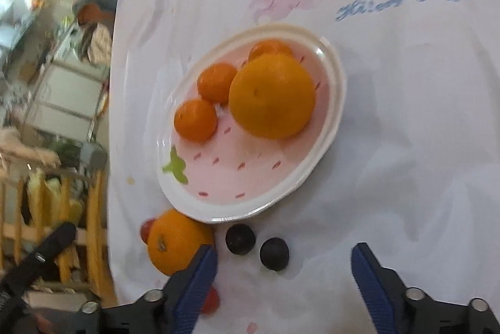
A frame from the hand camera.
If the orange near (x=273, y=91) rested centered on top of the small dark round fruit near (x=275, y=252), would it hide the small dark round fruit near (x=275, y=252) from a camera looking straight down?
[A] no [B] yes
B
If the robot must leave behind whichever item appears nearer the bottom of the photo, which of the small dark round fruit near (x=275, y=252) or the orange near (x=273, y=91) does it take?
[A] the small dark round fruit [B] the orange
B
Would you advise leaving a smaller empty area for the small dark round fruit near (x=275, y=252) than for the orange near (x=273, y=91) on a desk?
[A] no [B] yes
B
